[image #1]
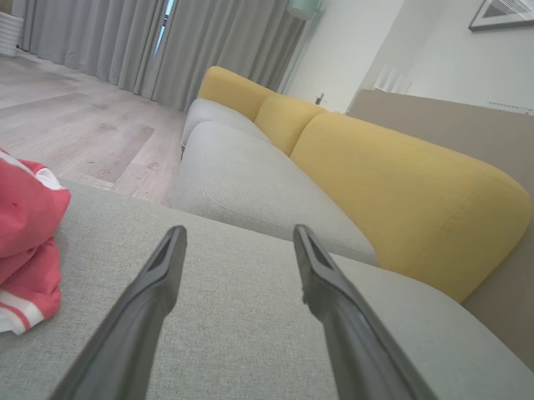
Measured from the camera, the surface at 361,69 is 1.90 m away.
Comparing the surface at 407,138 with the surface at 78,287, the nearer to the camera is the surface at 78,287.
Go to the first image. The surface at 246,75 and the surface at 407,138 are 2.77 m apart.
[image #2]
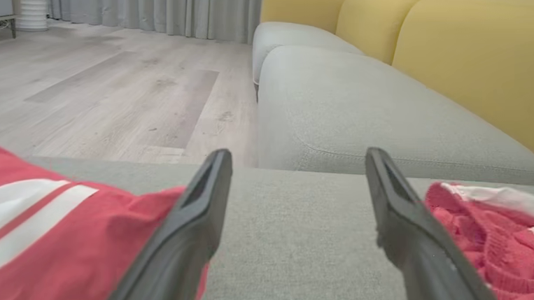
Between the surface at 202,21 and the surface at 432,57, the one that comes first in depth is the surface at 432,57.
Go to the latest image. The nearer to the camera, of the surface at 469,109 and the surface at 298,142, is the surface at 298,142.
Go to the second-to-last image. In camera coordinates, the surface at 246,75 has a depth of 3.37 m.
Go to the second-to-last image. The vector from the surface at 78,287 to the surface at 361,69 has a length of 2.08 m.
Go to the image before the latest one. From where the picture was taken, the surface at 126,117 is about 2.11 m away.
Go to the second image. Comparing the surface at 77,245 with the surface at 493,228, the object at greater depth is the surface at 493,228.
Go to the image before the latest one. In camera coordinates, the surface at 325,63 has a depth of 2.48 m.
